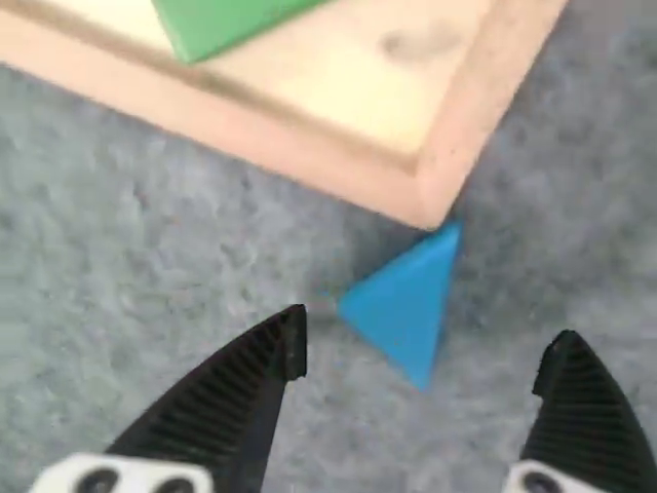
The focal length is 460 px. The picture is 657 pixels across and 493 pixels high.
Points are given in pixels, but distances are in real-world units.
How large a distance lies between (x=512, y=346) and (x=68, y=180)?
0.128m

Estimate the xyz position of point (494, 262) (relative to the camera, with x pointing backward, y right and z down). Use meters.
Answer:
(-0.123, 0.045, 0.005)

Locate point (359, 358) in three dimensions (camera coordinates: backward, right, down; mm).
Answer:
(-138, 11, 35)

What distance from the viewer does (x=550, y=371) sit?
4.03 inches

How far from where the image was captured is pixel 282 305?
5.11 inches

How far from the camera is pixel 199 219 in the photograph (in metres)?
0.119

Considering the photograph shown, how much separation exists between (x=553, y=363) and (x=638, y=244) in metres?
0.043

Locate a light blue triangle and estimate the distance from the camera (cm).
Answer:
(406, 309), 11.9 cm

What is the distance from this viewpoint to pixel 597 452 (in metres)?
0.080

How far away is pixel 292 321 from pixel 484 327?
0.185 ft

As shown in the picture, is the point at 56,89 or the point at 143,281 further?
the point at 143,281

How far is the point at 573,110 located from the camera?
106 mm

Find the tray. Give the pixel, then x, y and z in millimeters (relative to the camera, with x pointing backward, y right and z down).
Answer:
(309, 165), at (-106, -3, -17)

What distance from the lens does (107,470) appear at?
73 mm

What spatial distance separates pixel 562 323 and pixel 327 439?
8.0cm

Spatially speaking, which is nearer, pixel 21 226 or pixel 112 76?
pixel 112 76

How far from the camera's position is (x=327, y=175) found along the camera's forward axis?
107 millimetres

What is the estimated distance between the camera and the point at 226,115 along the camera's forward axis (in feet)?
0.337

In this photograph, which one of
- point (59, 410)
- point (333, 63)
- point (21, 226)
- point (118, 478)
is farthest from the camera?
point (59, 410)
